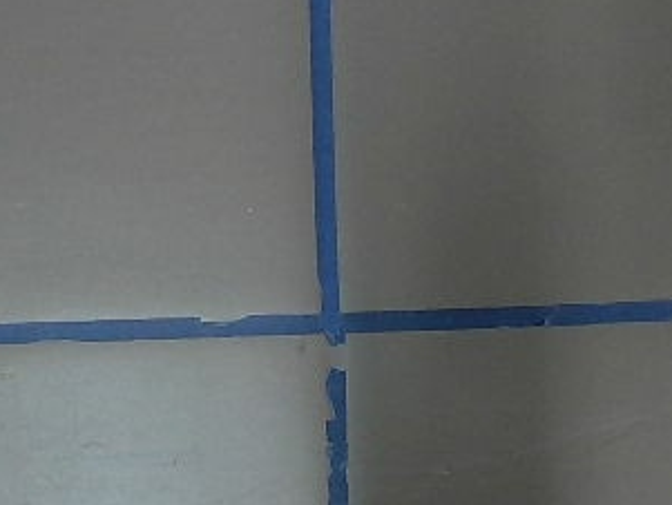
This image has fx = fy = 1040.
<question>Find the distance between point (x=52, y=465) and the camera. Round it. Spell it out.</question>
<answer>nineteen inches</answer>
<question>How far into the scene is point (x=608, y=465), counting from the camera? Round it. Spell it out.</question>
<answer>twenty inches</answer>
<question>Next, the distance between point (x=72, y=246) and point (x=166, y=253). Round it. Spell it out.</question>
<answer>two inches</answer>
